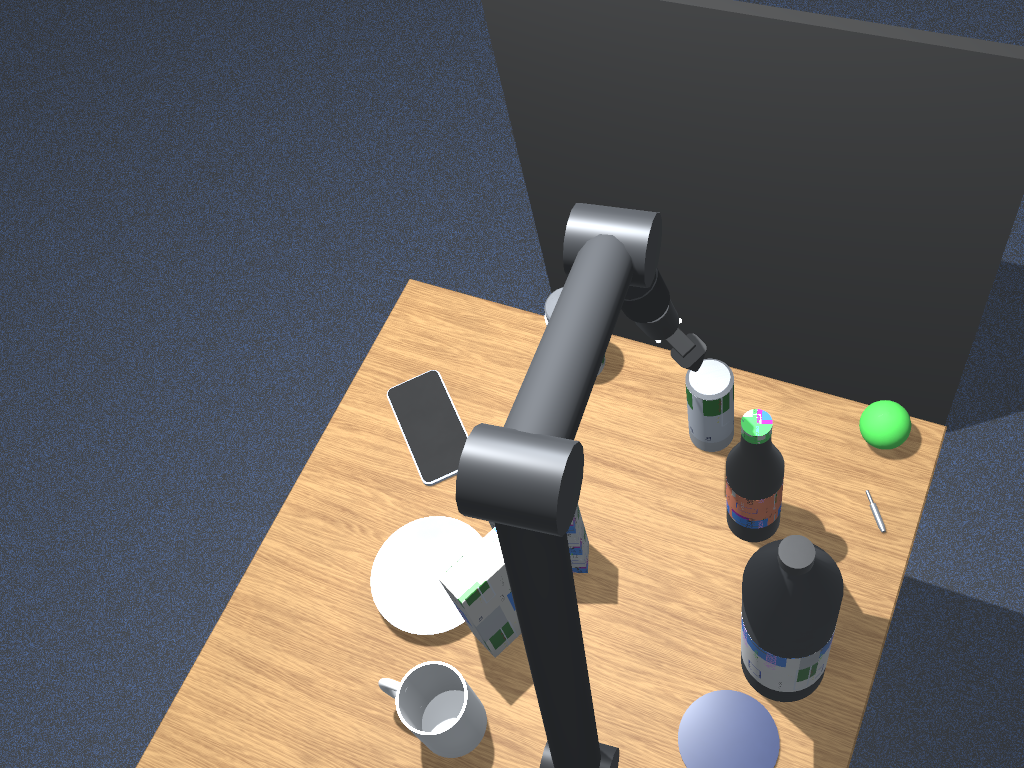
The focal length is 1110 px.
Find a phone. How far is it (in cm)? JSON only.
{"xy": [429, 425], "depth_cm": 140.4}
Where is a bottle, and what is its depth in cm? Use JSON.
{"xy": [754, 480], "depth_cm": 113.6}
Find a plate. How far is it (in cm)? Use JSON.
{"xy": [417, 574], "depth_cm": 130.8}
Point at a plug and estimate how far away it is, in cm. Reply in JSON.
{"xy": [876, 513], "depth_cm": 124.8}
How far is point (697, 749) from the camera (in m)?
1.155
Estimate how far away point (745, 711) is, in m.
1.167
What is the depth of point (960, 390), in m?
2.014
